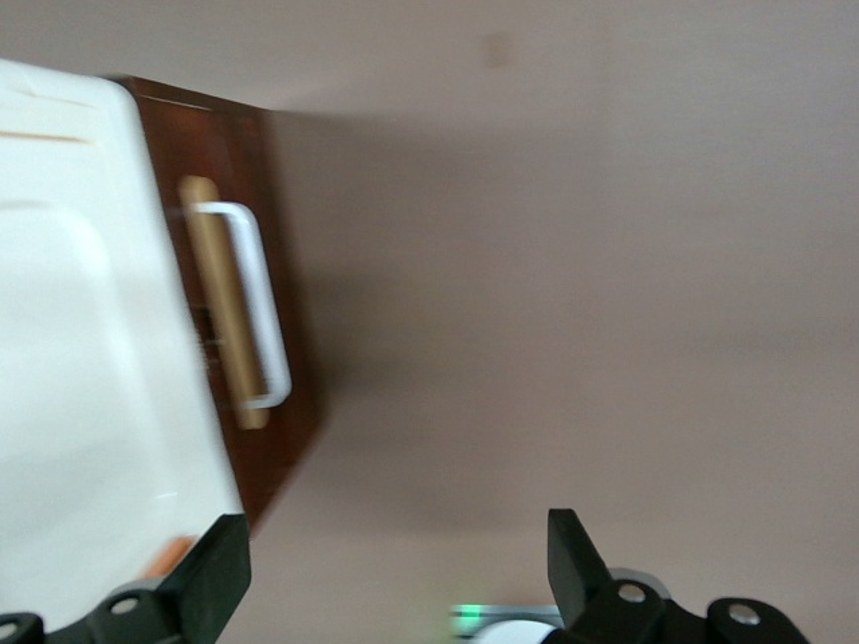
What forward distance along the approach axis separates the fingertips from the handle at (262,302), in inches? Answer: Looks like 10.0 inches.
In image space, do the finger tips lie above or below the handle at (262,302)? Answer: The finger tips appear below the handle at (262,302) in the frame.
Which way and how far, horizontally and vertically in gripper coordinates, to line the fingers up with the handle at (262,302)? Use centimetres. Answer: It's 12.0 centimetres left and 3.2 centimetres up.
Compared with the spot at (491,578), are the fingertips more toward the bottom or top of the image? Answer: The fingertips are nearer the top of the image than the spot at (491,578).
